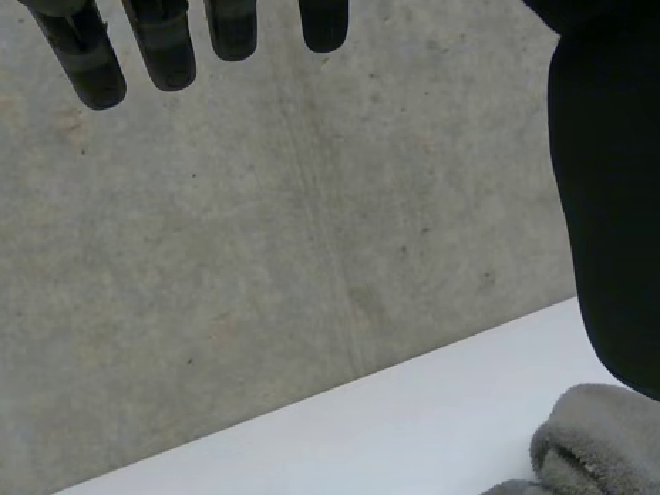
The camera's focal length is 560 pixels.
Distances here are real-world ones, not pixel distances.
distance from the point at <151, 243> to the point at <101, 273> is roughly 7 cm
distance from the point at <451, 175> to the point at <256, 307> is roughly 32 cm
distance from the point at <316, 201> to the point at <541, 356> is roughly 35 cm
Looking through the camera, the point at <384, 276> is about 75 cm away.
